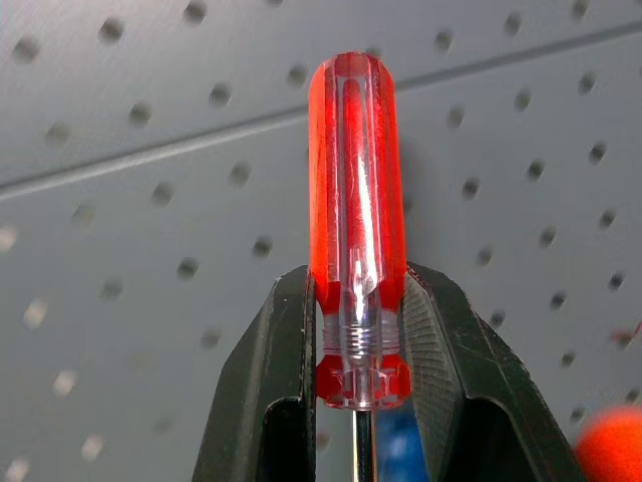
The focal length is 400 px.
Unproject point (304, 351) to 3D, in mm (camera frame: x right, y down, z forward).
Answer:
(-3, 18, 67)

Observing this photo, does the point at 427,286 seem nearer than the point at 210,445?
No

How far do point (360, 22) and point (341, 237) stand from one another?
10.0 cm

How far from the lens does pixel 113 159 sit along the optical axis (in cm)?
14.6

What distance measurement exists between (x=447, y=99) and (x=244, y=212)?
9.3 cm

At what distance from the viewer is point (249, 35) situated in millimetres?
147

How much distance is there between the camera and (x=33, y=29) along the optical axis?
0.138 m

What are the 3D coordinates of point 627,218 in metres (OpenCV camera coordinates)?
(0.139, -0.012, 0.178)

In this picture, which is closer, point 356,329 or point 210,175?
point 356,329

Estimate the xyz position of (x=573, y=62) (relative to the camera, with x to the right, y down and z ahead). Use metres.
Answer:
(0.106, -0.077, 0.165)

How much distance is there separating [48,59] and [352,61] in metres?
0.112

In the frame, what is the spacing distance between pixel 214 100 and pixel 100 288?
83 millimetres

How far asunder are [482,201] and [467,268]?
0.029 m

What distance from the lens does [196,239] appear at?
0.151m

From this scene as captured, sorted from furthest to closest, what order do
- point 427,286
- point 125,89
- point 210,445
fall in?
point 125,89
point 427,286
point 210,445

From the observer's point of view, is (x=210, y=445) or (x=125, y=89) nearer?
(x=210, y=445)

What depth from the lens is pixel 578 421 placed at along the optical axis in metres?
0.189

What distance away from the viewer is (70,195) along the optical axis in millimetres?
145

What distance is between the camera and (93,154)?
0.145 m

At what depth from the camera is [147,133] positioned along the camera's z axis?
0.481 ft

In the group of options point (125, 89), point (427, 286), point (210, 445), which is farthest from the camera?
point (125, 89)

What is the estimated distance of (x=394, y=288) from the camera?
9.5 cm

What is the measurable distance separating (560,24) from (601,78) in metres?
0.030
